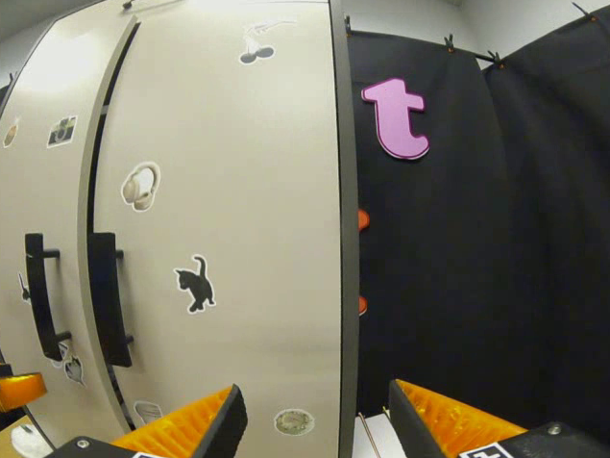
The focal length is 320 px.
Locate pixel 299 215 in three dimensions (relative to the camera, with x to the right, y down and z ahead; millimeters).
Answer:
(-5, -14, 276)

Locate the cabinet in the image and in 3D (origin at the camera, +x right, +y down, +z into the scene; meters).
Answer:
[232,273], at (-0.065, 0.045, 0.267)

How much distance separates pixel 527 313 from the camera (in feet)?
2.382

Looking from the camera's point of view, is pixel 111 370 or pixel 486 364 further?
pixel 486 364

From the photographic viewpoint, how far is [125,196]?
0.260m

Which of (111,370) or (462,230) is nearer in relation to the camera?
(111,370)

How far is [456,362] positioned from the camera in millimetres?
754

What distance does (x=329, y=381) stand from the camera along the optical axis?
0.268 meters

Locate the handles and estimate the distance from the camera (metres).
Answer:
[109,297], 0.224 metres

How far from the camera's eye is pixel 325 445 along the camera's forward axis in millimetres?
261

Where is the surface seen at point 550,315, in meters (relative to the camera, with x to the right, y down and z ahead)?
(0.728, 0.277, 0.653)

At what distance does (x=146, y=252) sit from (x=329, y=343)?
0.199 meters

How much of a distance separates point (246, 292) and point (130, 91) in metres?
0.279

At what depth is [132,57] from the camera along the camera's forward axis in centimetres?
27.4

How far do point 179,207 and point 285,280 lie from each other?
125 millimetres

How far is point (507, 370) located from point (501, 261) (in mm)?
421

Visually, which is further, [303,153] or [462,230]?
[462,230]

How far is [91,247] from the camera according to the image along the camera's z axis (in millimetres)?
219

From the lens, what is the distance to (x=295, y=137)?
282 millimetres
